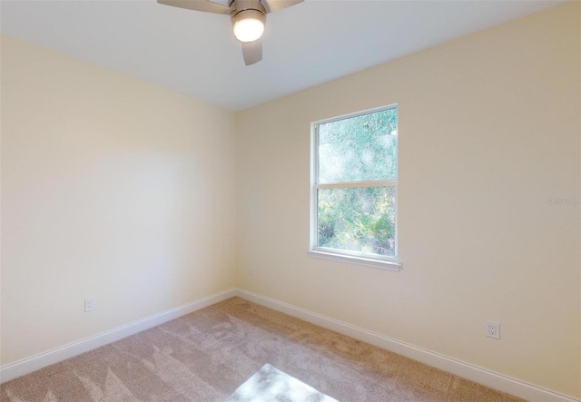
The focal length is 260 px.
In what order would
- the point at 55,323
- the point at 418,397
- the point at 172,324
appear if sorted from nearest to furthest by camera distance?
the point at 418,397 → the point at 55,323 → the point at 172,324

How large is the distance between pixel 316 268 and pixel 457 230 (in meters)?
1.37

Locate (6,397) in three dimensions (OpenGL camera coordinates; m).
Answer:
(-1.89, -1.30, -1.75)

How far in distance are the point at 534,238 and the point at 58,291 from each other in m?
3.57

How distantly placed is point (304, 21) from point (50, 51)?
2053mm

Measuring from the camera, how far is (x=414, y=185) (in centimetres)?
220

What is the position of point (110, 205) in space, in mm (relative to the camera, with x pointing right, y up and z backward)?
(-1682, -42, -2463)

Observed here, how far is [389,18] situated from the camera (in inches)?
70.1

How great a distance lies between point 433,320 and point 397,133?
156cm

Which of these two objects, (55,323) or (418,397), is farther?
(55,323)

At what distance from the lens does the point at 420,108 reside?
216cm

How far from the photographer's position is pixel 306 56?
2.24 m

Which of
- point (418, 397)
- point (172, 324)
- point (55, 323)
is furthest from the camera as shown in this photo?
point (172, 324)

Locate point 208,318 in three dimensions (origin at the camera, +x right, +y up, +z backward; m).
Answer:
(-0.92, -1.31, -2.95)

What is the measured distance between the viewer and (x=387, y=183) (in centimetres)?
236

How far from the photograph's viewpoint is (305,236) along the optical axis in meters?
2.91

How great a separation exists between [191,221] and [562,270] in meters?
3.25

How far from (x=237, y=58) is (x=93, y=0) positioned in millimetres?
997

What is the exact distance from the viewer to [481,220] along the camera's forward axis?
190 centimetres

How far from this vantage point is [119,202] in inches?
99.5

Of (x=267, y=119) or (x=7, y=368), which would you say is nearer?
(x=7, y=368)

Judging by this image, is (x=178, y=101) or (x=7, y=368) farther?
(x=178, y=101)

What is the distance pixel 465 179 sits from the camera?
77.3 inches
